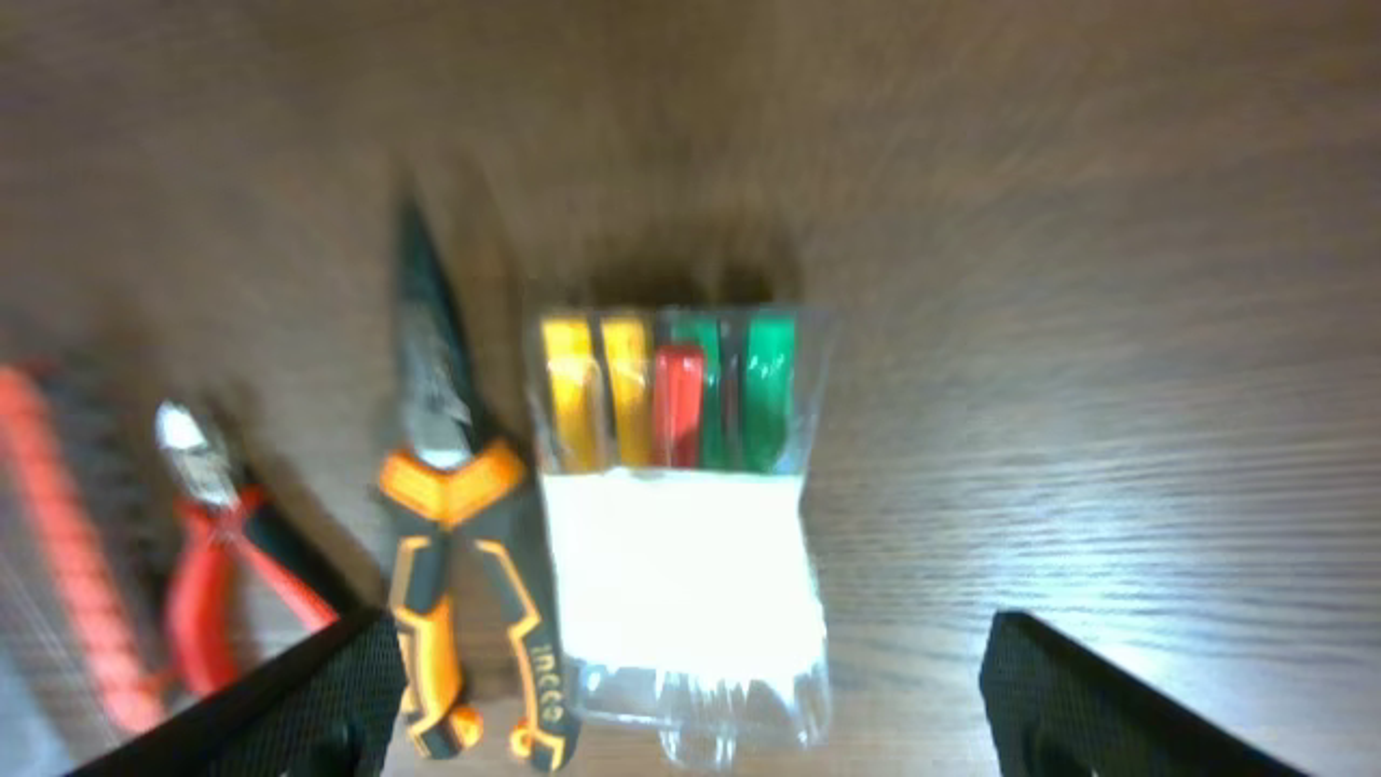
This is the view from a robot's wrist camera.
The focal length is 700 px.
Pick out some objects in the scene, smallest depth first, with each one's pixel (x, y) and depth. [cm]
clear plastic screwdriver case: [674, 445]; 16.6 cm
orange and black pliers: [452, 475]; 18.0 cm
red pliers: [225, 512]; 20.5 cm

